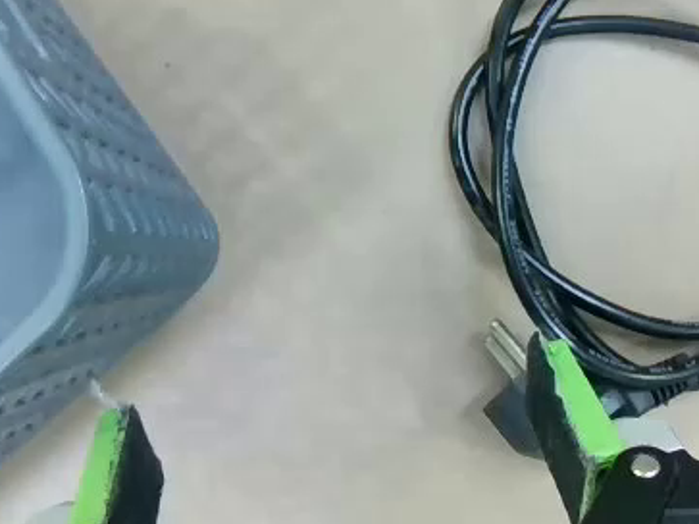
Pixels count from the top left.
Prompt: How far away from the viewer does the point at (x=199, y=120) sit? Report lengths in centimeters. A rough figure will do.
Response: 25 cm.

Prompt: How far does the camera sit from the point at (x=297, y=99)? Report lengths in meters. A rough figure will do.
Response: 0.24 m.

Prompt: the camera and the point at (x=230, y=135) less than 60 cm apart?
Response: Yes.

